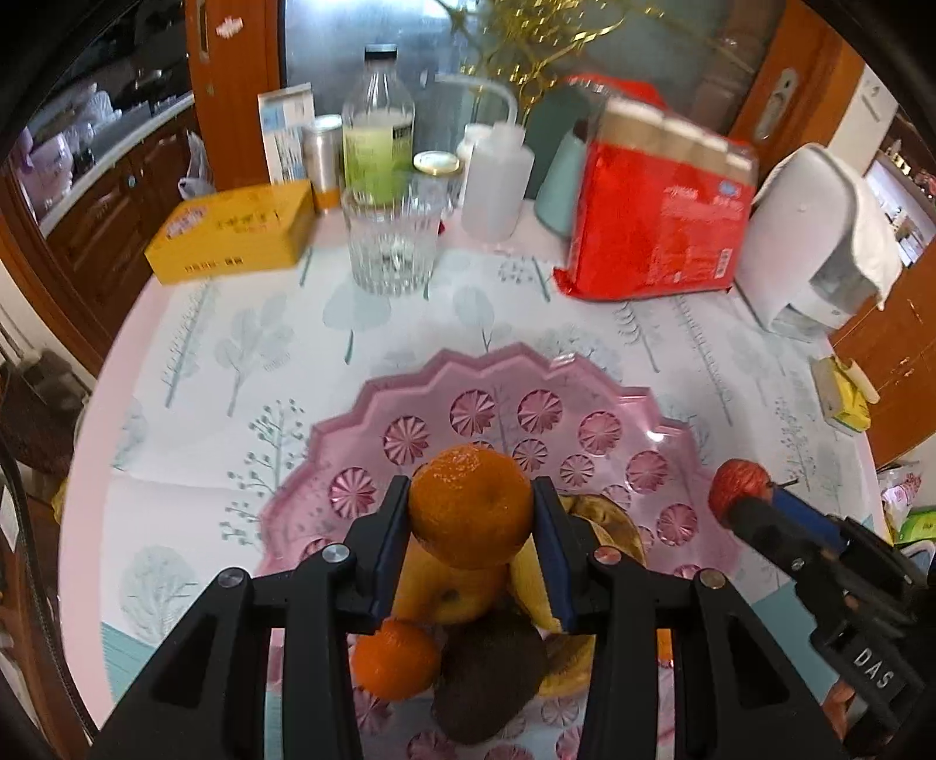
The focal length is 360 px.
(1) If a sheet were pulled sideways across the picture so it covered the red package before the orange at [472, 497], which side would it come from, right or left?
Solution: Right.
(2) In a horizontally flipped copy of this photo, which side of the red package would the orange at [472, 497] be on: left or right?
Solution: Right.
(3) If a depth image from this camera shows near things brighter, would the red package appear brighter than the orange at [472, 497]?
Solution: No.
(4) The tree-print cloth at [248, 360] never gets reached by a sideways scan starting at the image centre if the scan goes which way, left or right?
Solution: Right.
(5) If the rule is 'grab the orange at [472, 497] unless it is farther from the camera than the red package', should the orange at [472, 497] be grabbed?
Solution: Yes.
